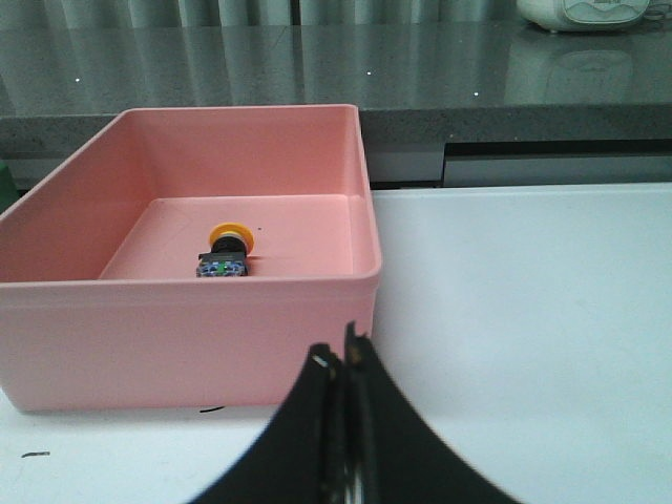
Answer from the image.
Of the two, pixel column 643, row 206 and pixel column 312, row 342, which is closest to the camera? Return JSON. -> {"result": "pixel column 312, row 342"}
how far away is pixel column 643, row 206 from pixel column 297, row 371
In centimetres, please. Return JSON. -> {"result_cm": 43.4}
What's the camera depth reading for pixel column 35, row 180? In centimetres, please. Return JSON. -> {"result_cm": 58.7}
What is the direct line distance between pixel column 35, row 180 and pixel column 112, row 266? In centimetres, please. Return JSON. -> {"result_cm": 21.0}
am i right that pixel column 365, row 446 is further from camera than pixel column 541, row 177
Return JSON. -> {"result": false}
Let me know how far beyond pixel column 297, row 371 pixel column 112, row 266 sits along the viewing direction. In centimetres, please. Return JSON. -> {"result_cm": 15.7}
